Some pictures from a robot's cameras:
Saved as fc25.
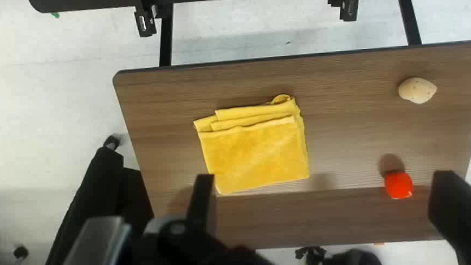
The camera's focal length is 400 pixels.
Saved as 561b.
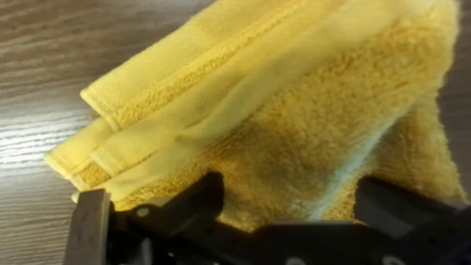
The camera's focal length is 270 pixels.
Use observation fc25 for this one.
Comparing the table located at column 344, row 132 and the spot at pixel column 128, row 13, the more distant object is the spot at pixel column 128, row 13.
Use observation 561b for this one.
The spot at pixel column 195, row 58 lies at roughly 0.12 m from the camera.
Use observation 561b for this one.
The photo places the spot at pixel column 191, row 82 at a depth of 0.13 m.
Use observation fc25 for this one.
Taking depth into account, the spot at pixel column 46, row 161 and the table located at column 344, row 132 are 1.37 m apart.
